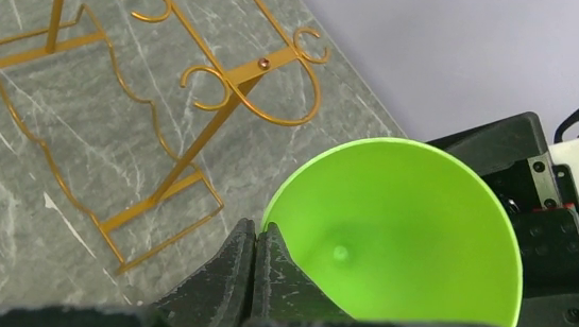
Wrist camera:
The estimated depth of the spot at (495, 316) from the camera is 14.5 cm.
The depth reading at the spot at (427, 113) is 90.7 cm.
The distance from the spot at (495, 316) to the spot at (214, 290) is 10.2 cm.
